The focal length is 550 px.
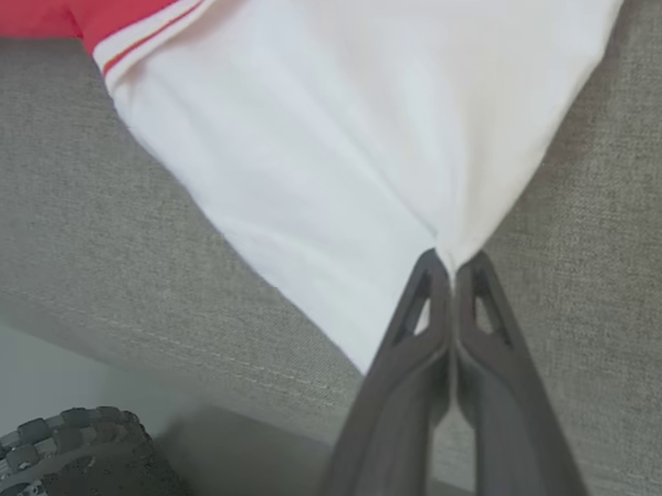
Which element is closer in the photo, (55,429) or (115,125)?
(115,125)

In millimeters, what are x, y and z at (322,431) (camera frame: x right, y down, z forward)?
(-2, 60, 189)

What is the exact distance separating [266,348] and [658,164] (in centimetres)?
13.2

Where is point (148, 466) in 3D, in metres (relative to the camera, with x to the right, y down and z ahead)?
(-0.146, 0.181, 0.512)

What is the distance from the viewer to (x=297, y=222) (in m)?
0.147

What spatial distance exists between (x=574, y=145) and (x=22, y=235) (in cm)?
22.0

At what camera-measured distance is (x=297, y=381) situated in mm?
186

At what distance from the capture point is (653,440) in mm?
120

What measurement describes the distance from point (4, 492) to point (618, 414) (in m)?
0.473

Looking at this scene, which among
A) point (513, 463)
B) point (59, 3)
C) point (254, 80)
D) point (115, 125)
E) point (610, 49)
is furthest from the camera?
point (115, 125)

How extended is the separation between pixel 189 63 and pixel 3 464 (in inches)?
17.06

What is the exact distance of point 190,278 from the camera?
20.2 cm

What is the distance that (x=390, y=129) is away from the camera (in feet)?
0.425

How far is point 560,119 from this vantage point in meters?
0.118

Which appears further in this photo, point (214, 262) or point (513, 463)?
point (214, 262)

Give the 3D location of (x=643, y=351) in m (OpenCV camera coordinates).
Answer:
(0.074, 0.026, 0.120)

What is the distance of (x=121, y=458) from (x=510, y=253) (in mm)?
460

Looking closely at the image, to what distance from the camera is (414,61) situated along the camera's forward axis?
0.424 feet

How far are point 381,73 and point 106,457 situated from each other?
0.467 meters

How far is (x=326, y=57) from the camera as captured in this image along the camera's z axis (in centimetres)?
13.9

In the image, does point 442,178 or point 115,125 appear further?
point 115,125

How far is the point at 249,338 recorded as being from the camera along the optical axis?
0.631 ft

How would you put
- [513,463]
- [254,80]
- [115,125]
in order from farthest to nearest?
[115,125] → [254,80] → [513,463]
